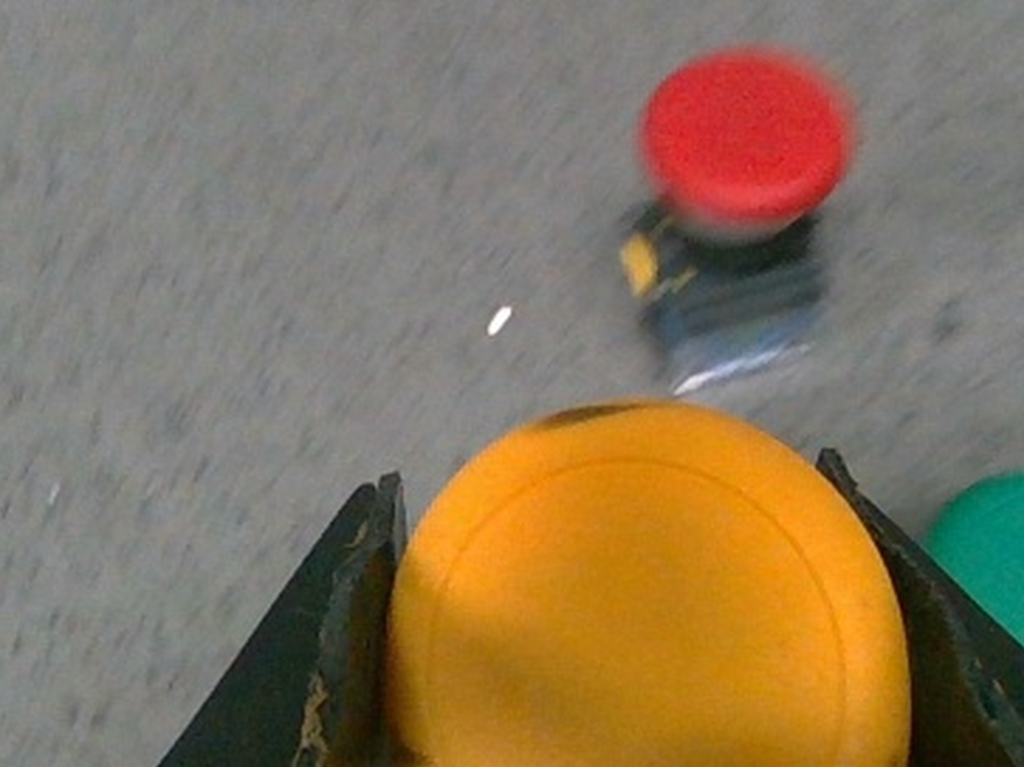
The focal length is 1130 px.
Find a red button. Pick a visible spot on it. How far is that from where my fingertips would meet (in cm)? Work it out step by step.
Where the fingertips would meet: pixel (582, 504), depth ~ 10.2 cm
Red button: pixel (746, 131), depth ~ 20.1 cm
Forward = object depth - fingertip depth = 20.1 - 10.2 = 9.9 cm
Right of the fingertips ~ 3.8 cm
Down from the fingertips ~ -4.6 cm
Total distance = sqrt(forward**2 + right**2 + down**2) = sqrt(9.9**2 + 3.8**2 + (-4.6)**2) = 11.6 cm
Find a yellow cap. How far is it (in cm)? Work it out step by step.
Pixel: (650, 675)
Opposite edges: (390, 665), (906, 665)
Apparent size = 906 - 390 = 516 px
Real size ~ 3.5 cm
Depth = focal length * real size / apparent size = 1130 * 3.5 / 516 = 7.7 cm
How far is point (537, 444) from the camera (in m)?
0.084
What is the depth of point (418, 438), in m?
0.258
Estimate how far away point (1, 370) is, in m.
0.282
